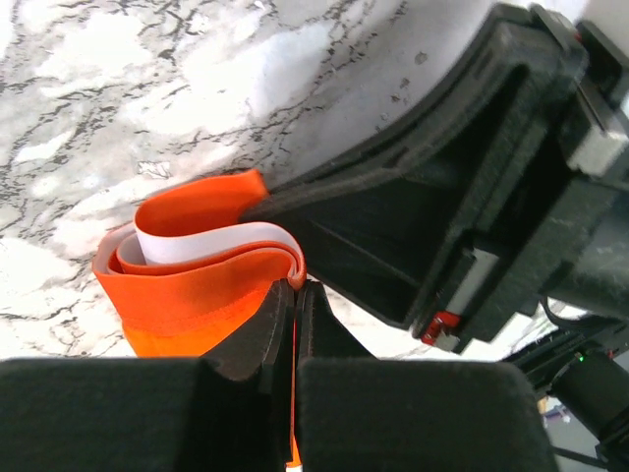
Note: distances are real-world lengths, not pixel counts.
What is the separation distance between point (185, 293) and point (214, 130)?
6.5cm

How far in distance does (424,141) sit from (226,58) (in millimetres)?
81

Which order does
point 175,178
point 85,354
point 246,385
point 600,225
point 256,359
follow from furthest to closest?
point 85,354 → point 175,178 → point 600,225 → point 256,359 → point 246,385

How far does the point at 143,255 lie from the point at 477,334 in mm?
128

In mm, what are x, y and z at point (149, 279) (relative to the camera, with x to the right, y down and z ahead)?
(-61, 14, 140)

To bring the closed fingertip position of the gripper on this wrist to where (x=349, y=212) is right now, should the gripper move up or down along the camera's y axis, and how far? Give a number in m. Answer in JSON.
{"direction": "up", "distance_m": 0.029}

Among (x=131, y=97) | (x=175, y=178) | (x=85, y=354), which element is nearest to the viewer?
(x=131, y=97)

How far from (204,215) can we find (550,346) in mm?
343

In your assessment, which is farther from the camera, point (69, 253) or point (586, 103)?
point (69, 253)

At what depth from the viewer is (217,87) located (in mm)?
144

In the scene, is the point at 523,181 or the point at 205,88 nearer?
the point at 523,181

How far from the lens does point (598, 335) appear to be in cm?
36.1

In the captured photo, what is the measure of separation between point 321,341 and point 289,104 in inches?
4.21

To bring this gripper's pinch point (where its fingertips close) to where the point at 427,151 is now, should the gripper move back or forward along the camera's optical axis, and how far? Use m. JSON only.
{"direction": "back", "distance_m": 0.043}

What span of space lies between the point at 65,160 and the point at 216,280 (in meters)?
0.070

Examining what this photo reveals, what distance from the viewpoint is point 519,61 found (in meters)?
0.084

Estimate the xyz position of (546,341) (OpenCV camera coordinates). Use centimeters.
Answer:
(20.9, 9.2, 34.9)

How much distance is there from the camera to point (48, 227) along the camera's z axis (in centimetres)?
15.0

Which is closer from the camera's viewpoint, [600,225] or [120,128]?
[600,225]

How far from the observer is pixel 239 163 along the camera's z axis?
0.163 meters

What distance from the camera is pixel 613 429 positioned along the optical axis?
31.7 centimetres

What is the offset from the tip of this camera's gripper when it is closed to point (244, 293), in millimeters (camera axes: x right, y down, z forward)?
(-22, 2, 3)

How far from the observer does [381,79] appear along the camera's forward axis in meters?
0.165

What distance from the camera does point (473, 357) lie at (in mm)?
321

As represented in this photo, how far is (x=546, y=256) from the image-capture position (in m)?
0.101

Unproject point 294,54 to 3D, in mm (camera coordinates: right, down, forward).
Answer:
(-9, -72, 148)

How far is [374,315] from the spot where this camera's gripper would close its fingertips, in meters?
0.031
